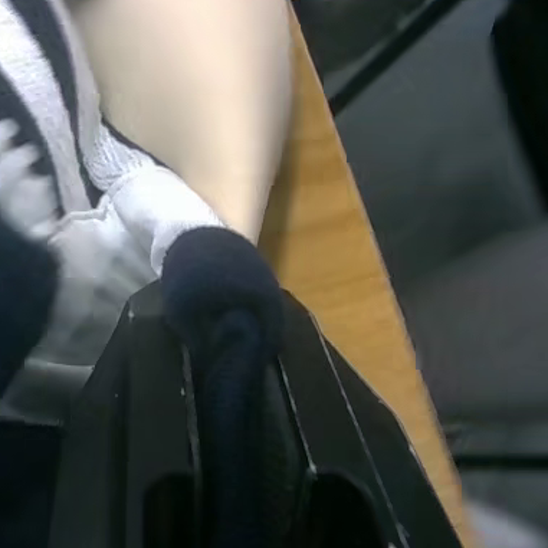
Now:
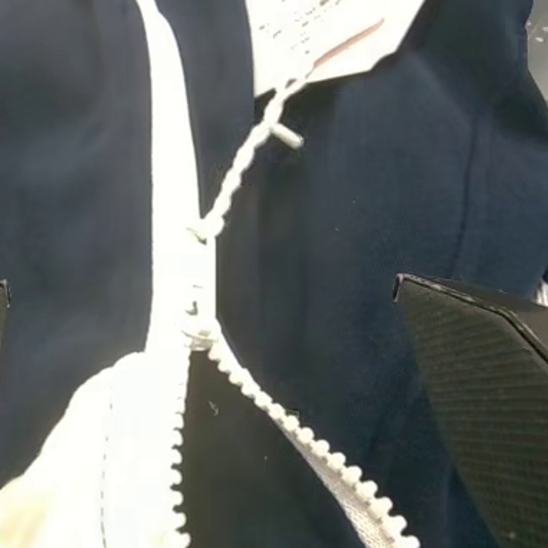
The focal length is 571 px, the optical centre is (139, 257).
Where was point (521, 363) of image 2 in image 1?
on the gripper
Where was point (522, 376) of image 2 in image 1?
on the gripper
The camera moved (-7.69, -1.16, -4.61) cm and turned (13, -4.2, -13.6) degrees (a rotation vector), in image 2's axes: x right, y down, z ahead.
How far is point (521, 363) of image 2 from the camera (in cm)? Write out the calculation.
Match in image 1: it moves with the camera, so can't triangulate
Depth ≈ 7.1 cm
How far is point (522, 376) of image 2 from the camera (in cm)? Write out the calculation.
Match in image 1: it moves with the camera, so can't triangulate
Depth ≈ 7.1 cm
